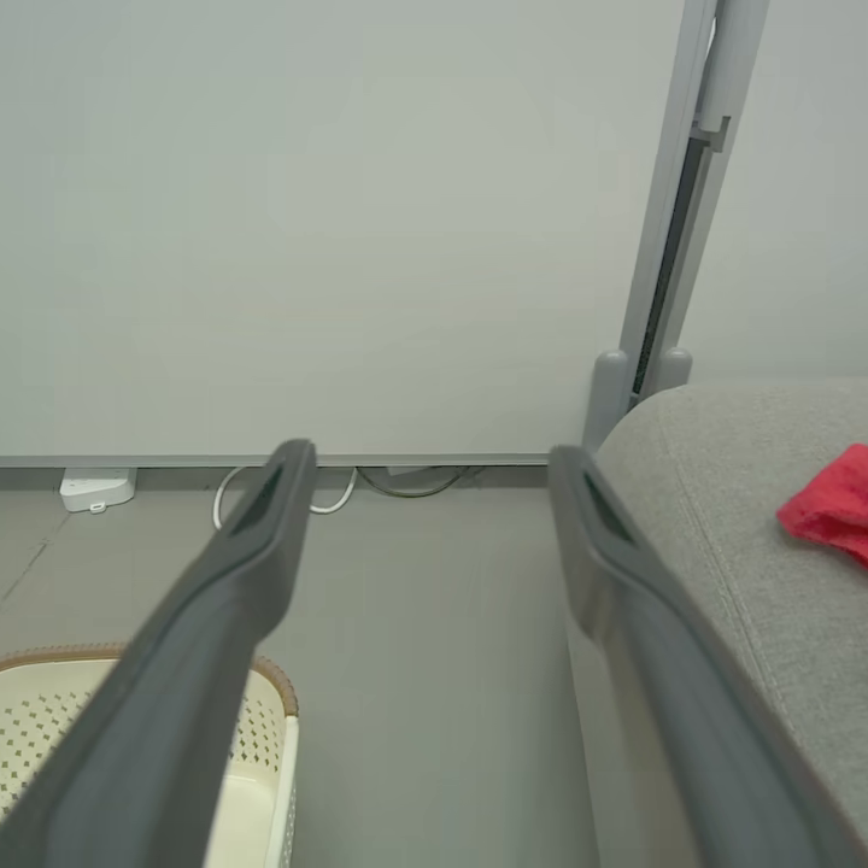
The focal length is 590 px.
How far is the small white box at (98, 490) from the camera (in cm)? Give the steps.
Physical size ≈ 9.9 cm
Edges: (59, 490), (134, 490)
Apparent size = 134 - 59 = 75 px
Depth = focal length * physical size / apparent size = 590 * 9.9 / 75 = 77.9 cm
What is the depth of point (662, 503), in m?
0.377
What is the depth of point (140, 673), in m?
0.064
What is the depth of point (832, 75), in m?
0.542
